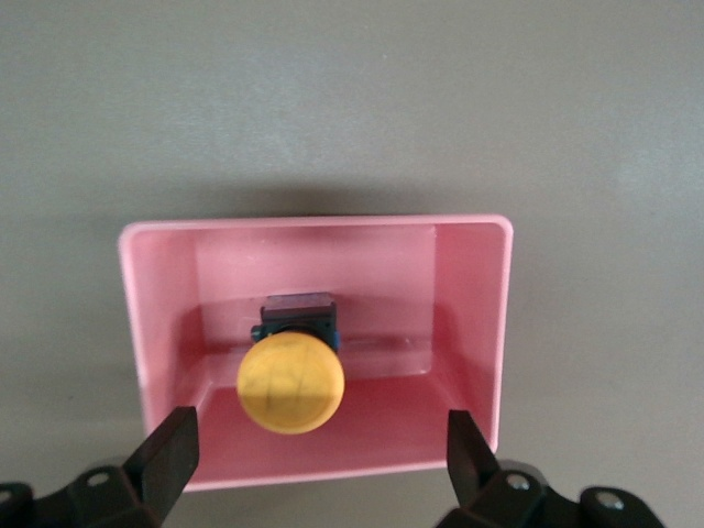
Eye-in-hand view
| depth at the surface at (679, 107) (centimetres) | 24 |
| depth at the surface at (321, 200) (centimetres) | 22 |
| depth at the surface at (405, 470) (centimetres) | 18 |
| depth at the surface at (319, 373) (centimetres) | 15 |
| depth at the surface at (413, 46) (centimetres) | 21 |
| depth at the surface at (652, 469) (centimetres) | 29 |
